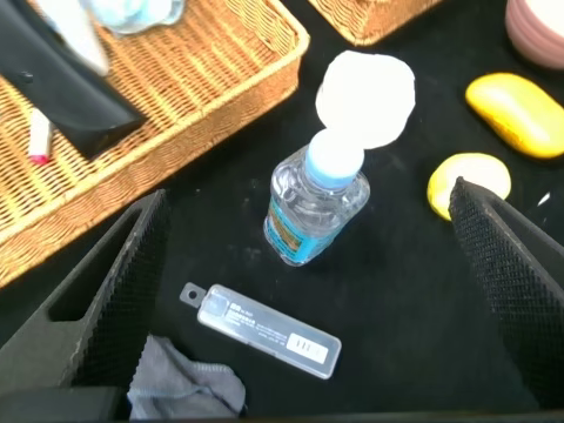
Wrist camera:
1. Next, the distance between the spot at (x=111, y=178) and the spot at (x=206, y=135). Give it in m. A rough figure will do.
0.09
2. Next, the distance between the spot at (x=203, y=223) and the spot at (x=78, y=395). Give it in m. A rough figure will do.
0.30
3. Determine the distance from the spot at (x=202, y=196) to the spot at (x=534, y=280). Give it in m. A rough figure will do.
0.31
4. I'd like the distance from the camera to the spot at (x=78, y=395). Give it in m. A rough figure will do.
0.06
5. Check whether the distance from the camera to the spot at (x=202, y=196) exceeds 0.19 meters. Reply YES or NO.
YES.
